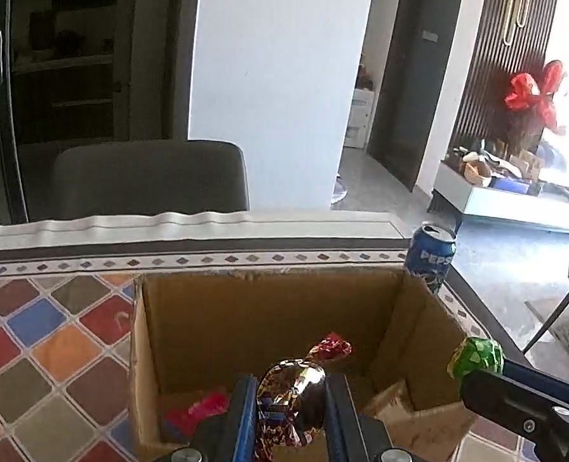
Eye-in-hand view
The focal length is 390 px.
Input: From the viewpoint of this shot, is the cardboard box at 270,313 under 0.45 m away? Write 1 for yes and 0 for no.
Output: 1
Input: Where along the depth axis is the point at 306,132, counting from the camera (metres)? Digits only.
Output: 1.478
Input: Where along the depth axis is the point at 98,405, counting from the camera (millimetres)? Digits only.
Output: 329
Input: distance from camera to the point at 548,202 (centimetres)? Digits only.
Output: 243.8
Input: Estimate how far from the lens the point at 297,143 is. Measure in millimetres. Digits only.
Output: 1490
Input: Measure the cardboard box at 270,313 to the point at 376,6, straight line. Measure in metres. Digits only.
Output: 3.920
